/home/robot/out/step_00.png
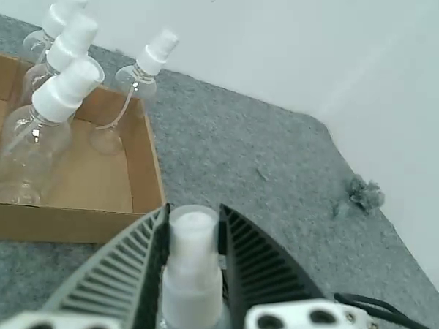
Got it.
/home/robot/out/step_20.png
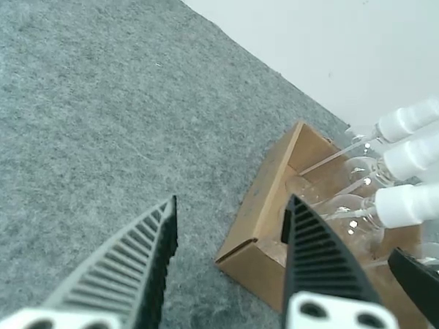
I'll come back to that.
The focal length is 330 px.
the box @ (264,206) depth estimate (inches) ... 8.6
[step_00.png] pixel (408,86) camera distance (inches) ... 25.2
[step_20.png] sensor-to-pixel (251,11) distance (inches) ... 17.2
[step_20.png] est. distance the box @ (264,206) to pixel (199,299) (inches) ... 2.9
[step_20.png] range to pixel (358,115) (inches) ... 18.6
